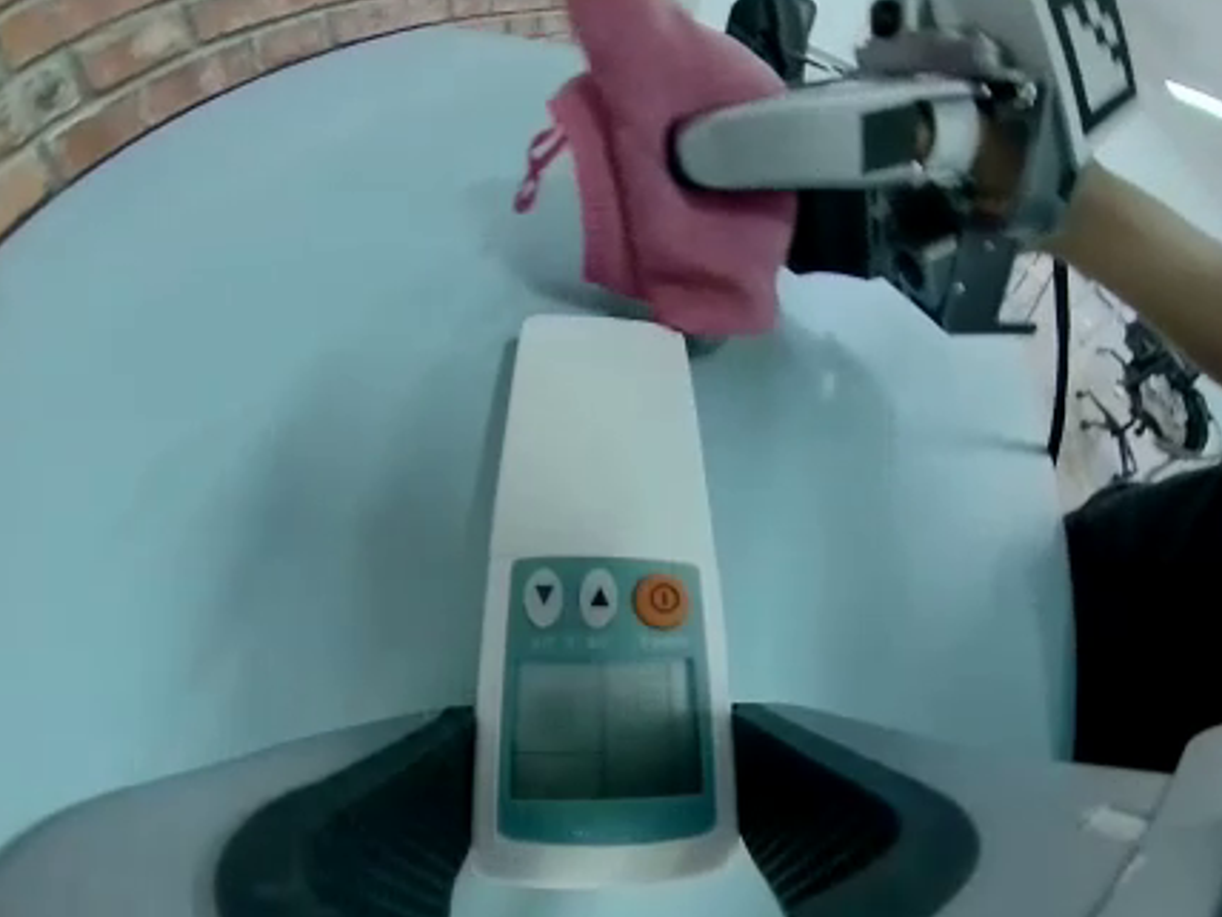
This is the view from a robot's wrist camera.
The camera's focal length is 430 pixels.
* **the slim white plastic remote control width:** 5.4 centimeters
